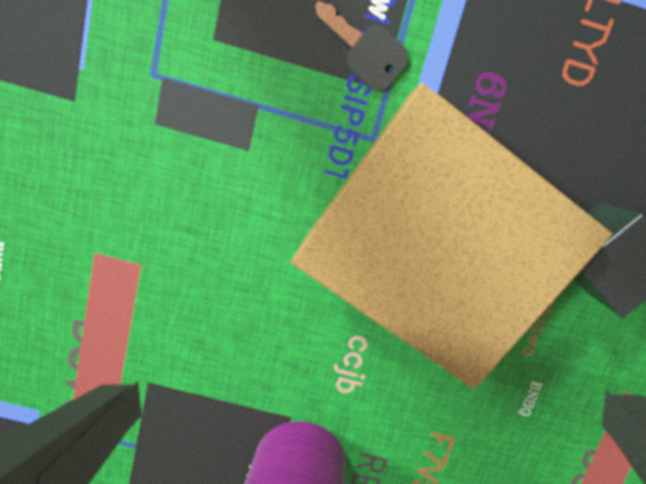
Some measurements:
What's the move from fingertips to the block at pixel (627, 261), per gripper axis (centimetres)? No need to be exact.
10 right, 1 up, 9 forward

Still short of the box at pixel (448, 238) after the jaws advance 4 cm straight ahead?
yes

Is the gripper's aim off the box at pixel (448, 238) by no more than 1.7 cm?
no

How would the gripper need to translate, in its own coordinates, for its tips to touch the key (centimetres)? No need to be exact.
0 left, 9 up, 11 forward

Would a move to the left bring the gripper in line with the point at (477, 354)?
no

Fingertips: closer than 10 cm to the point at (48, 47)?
no

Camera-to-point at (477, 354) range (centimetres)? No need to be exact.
17

